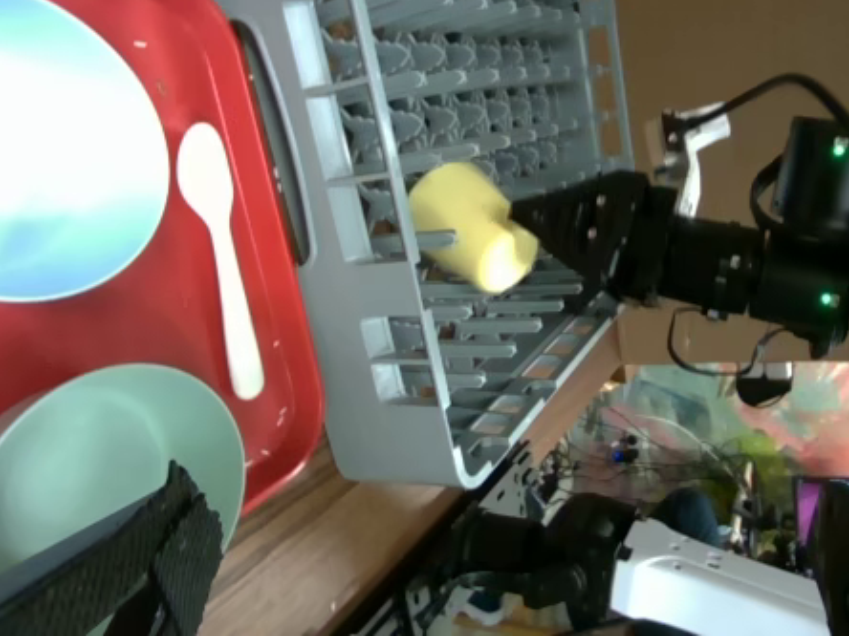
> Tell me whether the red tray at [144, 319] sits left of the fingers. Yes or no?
Yes.
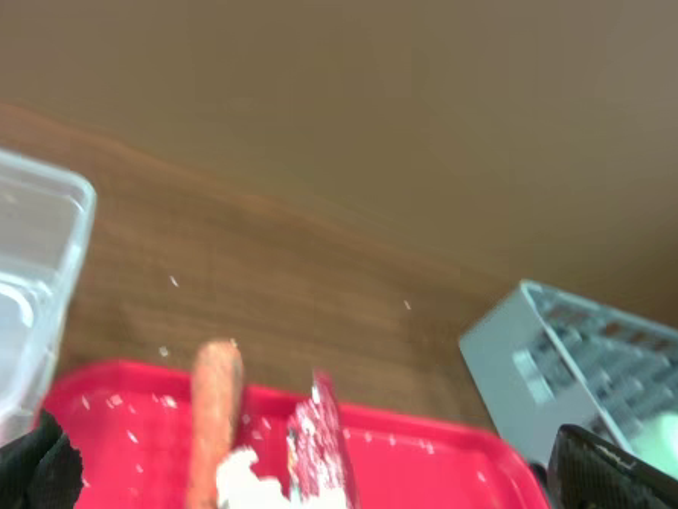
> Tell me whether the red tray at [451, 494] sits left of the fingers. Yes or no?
No.
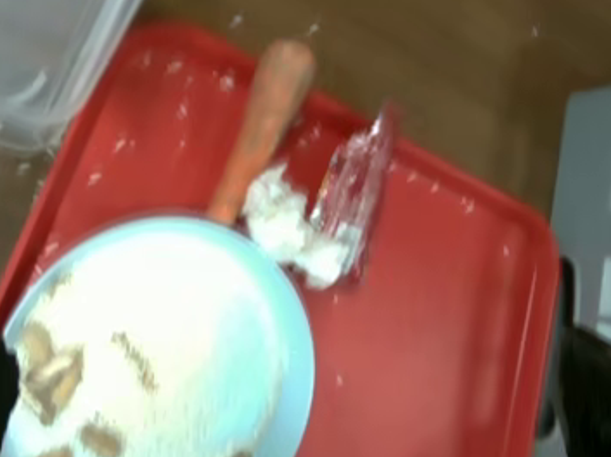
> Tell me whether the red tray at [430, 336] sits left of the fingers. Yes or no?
No.
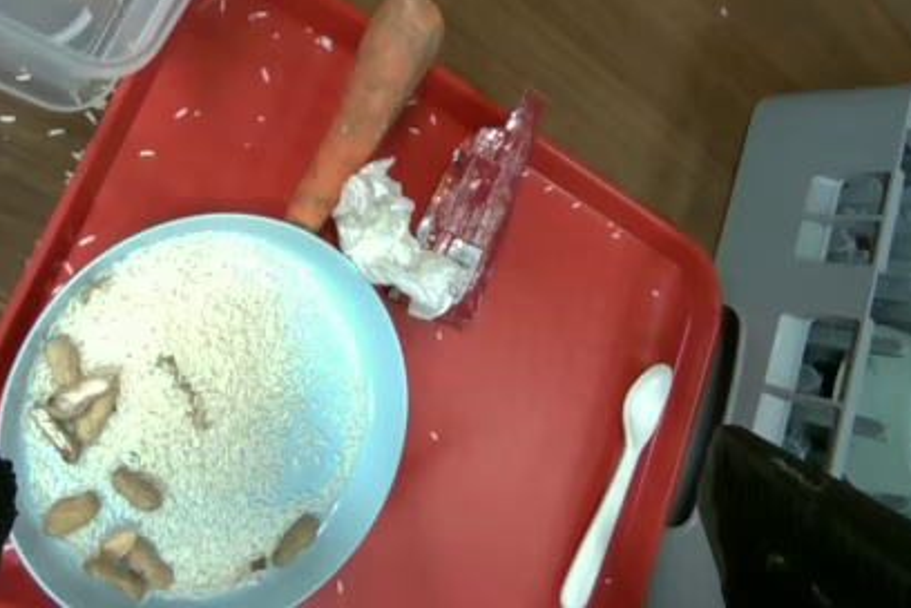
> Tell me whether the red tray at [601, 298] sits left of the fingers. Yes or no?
No.
